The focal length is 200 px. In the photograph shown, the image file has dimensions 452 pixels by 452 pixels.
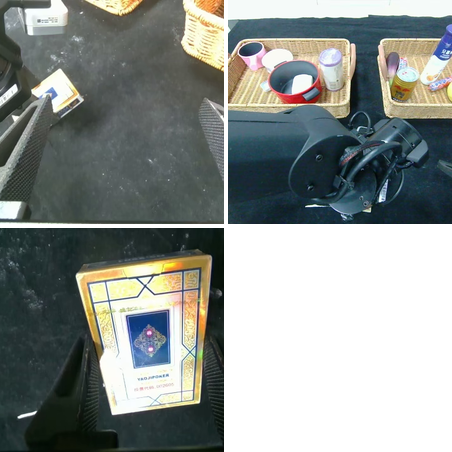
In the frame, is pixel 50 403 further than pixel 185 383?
No

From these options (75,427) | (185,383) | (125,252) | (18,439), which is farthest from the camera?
(18,439)

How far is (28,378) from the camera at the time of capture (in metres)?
0.133

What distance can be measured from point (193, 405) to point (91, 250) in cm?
13.0

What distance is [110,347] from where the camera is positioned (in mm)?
108

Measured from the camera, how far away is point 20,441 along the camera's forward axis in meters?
0.167

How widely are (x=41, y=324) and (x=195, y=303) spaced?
8.1 cm

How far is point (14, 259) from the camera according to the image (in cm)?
10.0

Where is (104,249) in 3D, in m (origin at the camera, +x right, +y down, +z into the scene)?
(-0.003, -0.042, 0.093)

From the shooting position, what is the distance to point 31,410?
0.488 feet

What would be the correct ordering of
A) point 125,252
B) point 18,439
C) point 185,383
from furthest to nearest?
1. point 18,439
2. point 185,383
3. point 125,252

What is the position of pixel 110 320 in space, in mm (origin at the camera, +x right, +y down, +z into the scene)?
(0, -9, 100)

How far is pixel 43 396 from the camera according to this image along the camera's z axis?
0.466 ft

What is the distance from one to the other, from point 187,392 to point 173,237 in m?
0.092

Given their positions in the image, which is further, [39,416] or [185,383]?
[185,383]

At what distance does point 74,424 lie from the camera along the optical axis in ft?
0.231

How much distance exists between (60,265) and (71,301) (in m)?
0.018

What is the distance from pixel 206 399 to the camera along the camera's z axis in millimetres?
147

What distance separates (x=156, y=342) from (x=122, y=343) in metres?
0.018

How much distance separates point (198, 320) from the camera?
0.324 feet

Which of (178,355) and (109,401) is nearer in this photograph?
(178,355)

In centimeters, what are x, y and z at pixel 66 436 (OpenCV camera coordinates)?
(-1.5, 3.2, 6.7)
